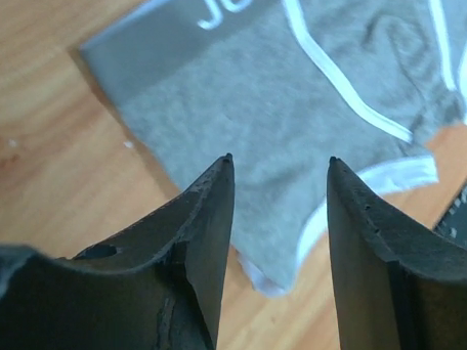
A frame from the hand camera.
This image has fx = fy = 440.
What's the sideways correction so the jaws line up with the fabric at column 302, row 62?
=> 0.012 m to the right
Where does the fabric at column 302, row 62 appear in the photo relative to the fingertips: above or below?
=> above
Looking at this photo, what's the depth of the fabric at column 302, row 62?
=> 0.266 m
